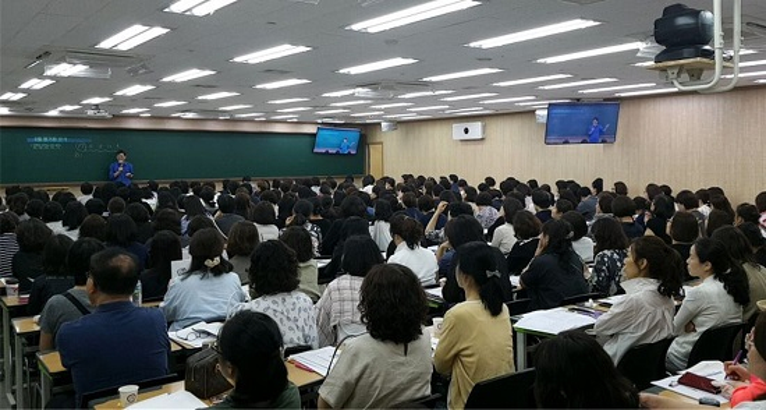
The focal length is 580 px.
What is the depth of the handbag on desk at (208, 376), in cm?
267.6
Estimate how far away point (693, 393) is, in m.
2.833
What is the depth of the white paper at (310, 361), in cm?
319.1
